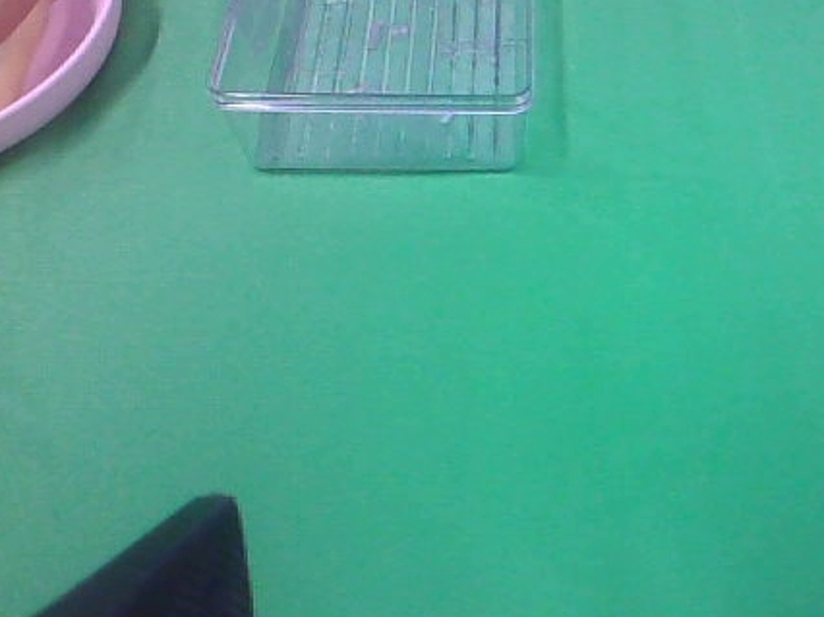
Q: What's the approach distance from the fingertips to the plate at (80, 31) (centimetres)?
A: 38.9
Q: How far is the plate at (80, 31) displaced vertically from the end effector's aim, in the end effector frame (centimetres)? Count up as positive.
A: 2.5
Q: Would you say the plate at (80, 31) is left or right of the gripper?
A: left
